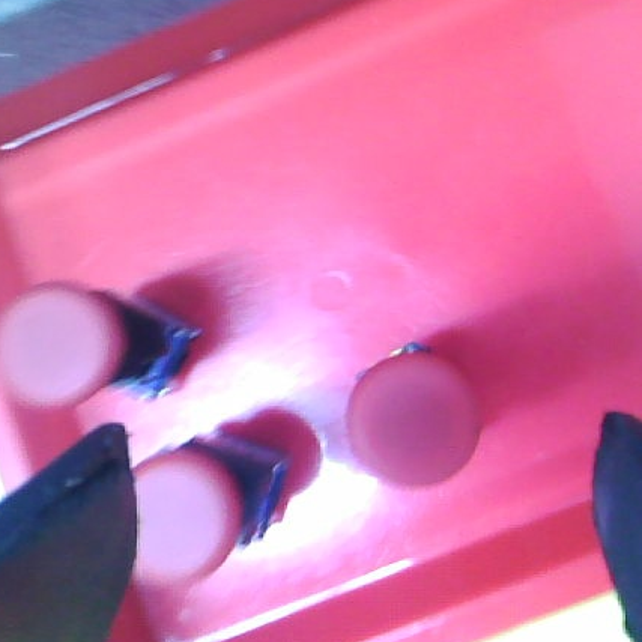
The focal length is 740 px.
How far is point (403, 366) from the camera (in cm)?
21.6
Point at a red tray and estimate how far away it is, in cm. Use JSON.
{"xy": [551, 163], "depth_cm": 29.3}
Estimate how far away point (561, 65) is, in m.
0.296
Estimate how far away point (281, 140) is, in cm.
30.5
